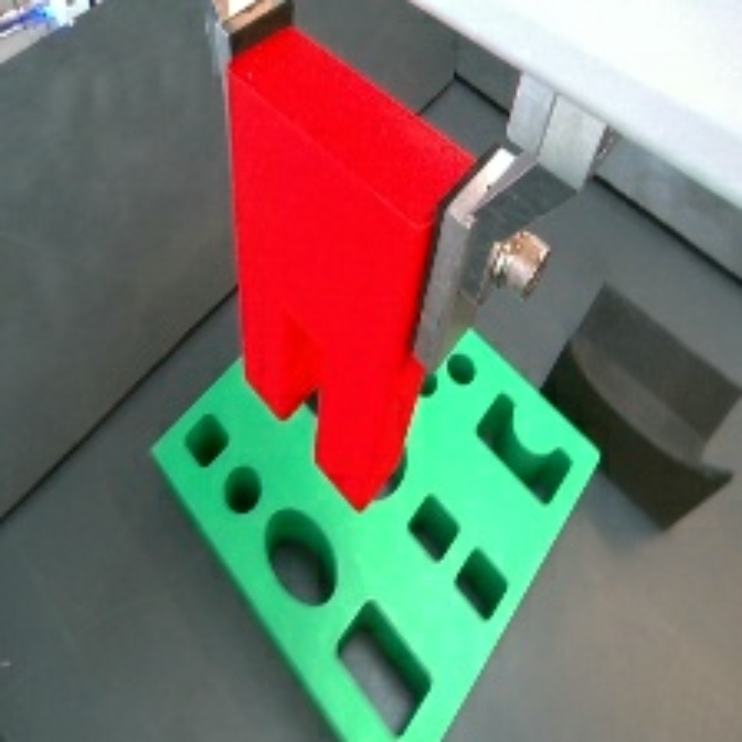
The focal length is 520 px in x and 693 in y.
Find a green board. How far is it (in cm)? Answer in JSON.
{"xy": [405, 601], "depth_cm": 32.4}
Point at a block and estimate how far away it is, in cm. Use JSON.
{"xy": [339, 190], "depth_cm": 12.2}
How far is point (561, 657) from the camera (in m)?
0.36
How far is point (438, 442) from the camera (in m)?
0.37
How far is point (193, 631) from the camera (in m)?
0.36
